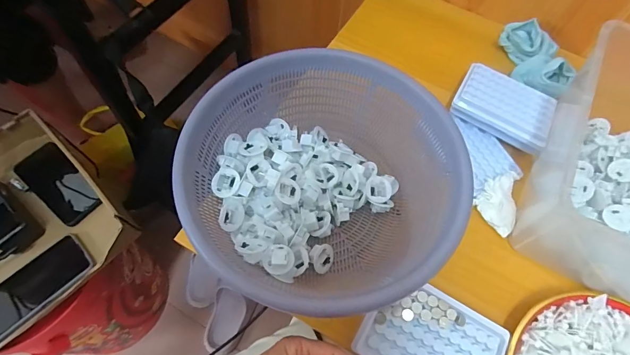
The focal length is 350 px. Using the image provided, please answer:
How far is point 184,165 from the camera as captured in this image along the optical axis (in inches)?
13.48

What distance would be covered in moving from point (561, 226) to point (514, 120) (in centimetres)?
14.4

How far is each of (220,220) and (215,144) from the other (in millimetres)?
88

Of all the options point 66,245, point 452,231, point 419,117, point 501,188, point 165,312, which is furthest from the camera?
point 165,312

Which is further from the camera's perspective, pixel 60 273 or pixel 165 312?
pixel 165 312

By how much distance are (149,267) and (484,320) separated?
655mm

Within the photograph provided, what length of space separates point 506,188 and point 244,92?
0.342 m

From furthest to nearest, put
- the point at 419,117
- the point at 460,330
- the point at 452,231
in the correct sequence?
the point at 419,117 → the point at 460,330 → the point at 452,231

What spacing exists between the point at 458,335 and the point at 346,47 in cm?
45.1

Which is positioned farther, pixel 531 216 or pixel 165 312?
pixel 165 312

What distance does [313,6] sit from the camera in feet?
2.575

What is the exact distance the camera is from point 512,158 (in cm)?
48.7

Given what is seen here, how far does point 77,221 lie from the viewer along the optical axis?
1.853ft

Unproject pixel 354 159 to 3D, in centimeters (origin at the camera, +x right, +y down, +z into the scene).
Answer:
(5.0, -2.3, 45.0)

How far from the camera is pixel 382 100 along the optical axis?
0.436 metres

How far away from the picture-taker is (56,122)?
0.952 metres

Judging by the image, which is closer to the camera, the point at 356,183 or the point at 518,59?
the point at 356,183

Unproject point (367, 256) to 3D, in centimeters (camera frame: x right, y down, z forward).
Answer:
(6.1, 9.3, 41.5)

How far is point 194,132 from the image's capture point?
0.364 metres

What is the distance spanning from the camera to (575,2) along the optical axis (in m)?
0.541

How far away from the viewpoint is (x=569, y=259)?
415 mm

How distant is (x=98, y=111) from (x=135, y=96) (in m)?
0.353

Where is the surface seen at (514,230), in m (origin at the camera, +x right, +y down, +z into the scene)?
(0.243, 0.064, 0.432)
